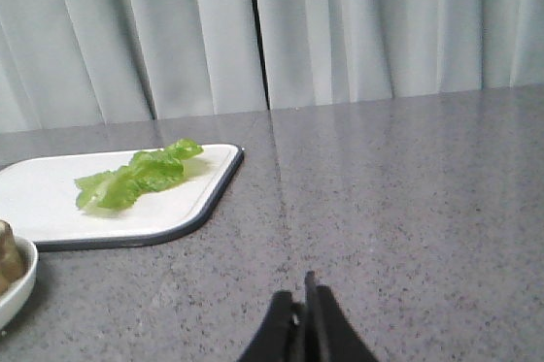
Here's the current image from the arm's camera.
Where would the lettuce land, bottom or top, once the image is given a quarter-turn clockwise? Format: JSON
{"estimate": "top"}

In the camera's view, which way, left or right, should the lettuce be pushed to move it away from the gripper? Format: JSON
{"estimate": "left"}

